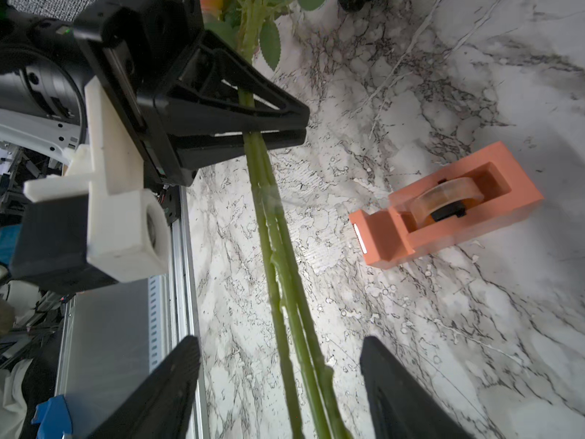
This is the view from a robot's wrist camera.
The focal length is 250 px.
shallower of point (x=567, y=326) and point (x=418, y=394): Point (x=418, y=394)
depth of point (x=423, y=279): 23.0 cm
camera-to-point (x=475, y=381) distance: 19.8 cm
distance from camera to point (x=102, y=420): 46.5 cm
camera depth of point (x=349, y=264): 26.9 cm
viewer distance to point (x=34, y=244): 9.2 cm
